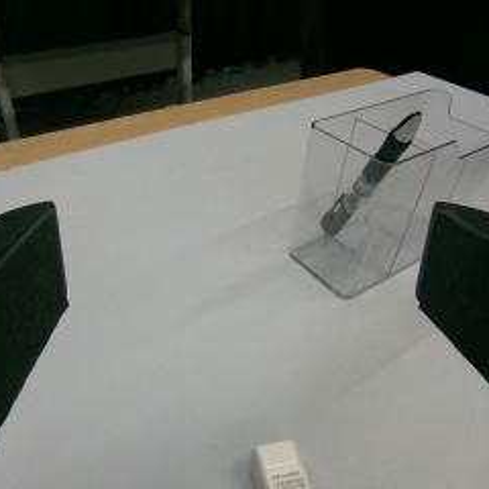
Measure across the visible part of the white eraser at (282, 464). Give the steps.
True size ≈ 2.1 cm
Opposite edges: (253, 464), (302, 464)
Size in the image = 302 - 253 = 49 px
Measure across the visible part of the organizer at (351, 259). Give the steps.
True size ≈ 16.4 cm
Opposite edges: (304, 265), (448, 94)
Size in the image = √((448 - 304)² + (265 - 94)²) = 224 px
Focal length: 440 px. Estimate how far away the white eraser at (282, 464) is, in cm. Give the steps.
Distance from the camera = focal length × true size / size in the image = 440 × 2.1 / 49 = 18.9 cm
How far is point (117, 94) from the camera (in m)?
2.366
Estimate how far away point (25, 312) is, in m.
0.081
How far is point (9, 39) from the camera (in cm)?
184.4
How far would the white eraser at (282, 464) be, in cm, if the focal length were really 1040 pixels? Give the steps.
Distance from the camera = focal length × true size / size in the image = 1040 × 2.1 / 49 = 44.6 cm
